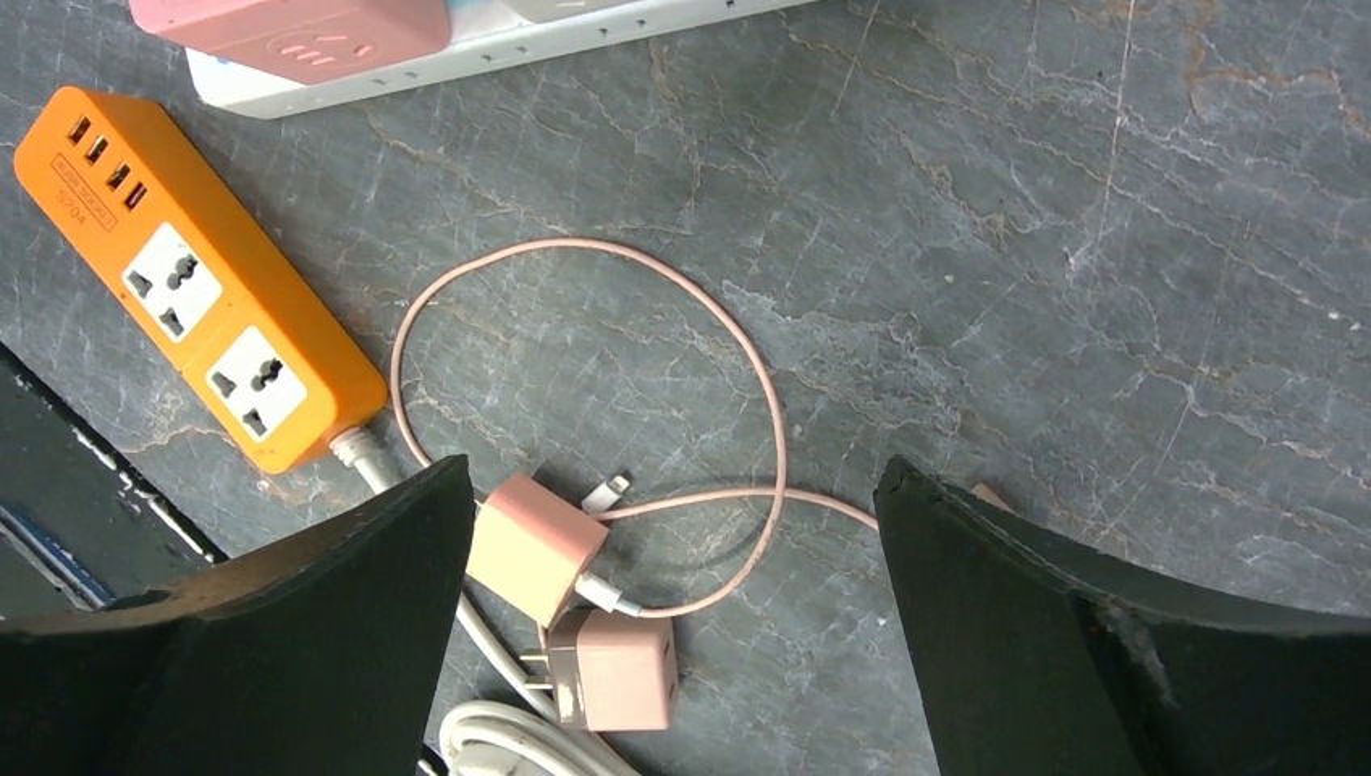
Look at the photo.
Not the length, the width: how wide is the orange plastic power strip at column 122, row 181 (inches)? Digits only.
2.2
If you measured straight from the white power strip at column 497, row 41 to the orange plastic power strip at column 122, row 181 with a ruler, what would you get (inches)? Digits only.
6.3
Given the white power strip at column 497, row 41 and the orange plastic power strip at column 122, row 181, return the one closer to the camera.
white power strip
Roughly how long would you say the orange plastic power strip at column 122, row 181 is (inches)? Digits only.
6.3
